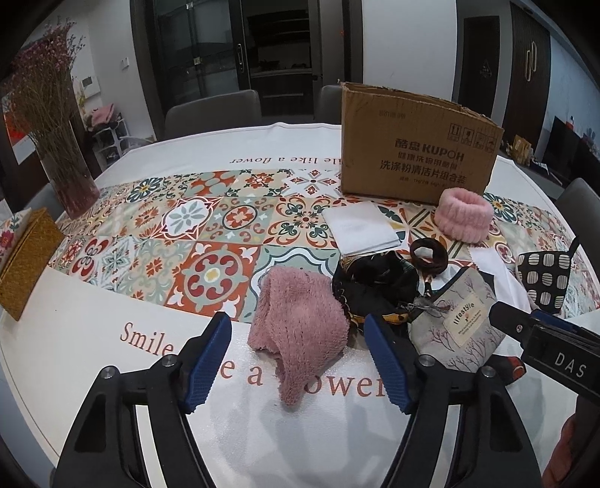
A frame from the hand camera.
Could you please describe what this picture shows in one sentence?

A gripper with two blue-padded fingers reaches over a table with a patterned tile-print covering, on which sit a crumpled pink cloth, a cardboard box, a fluffy pink band, a small pouch and other items, with chairs and dark cabinets in the background.

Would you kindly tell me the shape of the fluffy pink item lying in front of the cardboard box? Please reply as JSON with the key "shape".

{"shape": "ring"}

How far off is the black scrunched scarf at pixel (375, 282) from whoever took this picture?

About 179 millimetres.

